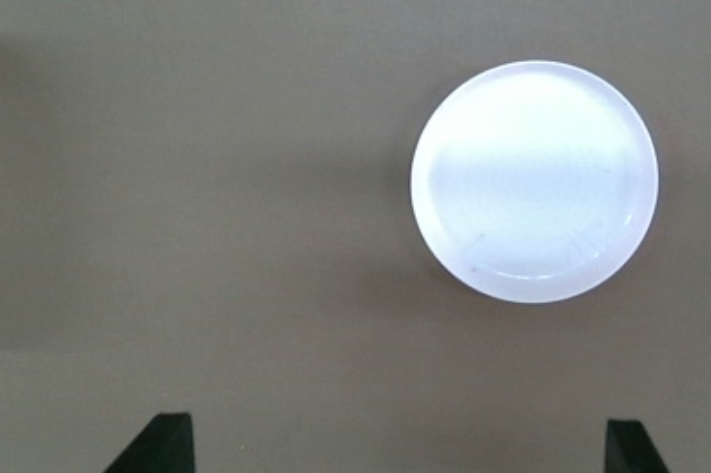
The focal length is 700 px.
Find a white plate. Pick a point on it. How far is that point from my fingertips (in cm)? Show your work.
Where the fingertips would meet: pixel (406, 435), depth ≈ 16.4 cm
White plate: pixel (534, 164), depth ≈ 53.4 cm
Ahead = object depth - fingertip depth = 53.4 - 16.4 = 37.0 cm
Right of the fingertips ≈ 7.3 cm
Down from the fingertips ≈ -7.2 cm
Straight-line distance = sqrt(ahead^2 + right^2 + down^2) = sqrt(37.0^2 + 7.3^2 + (-7.2)^2) = 38.4 cm
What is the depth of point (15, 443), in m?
0.58
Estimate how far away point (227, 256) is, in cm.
54.9
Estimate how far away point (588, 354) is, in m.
0.56
